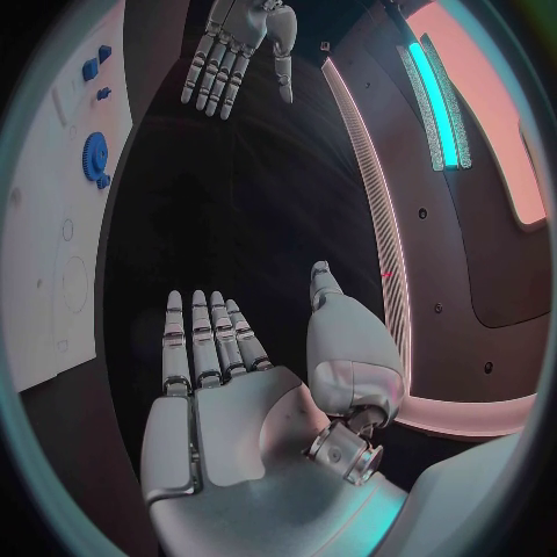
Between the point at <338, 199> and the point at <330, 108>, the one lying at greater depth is the point at <330, 108>.
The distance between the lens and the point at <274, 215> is 729 mm.
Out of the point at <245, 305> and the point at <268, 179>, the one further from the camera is the point at <268, 179>.
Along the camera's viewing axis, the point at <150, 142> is 469 mm out.
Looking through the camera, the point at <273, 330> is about 639 mm away.
